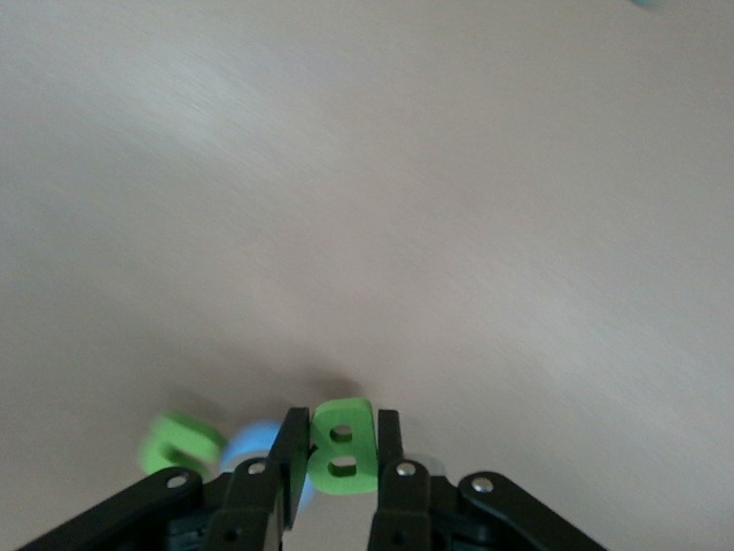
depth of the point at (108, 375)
around 17.0cm
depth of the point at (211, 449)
around 16.7cm
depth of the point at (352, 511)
around 17.7cm
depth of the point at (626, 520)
around 18.3cm
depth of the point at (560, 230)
around 17.5cm
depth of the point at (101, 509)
around 9.9cm
